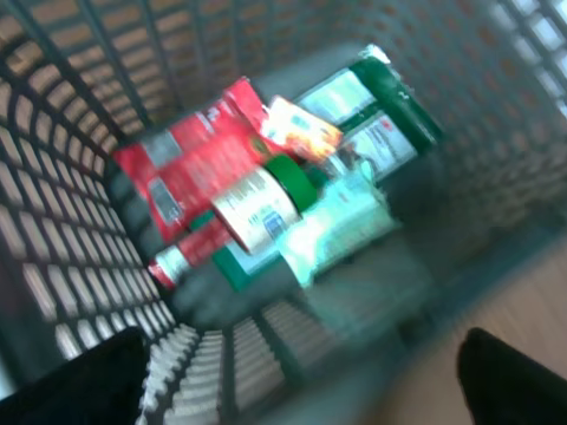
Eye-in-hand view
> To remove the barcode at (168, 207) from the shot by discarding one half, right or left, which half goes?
left
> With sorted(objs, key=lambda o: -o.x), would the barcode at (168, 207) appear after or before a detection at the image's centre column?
after
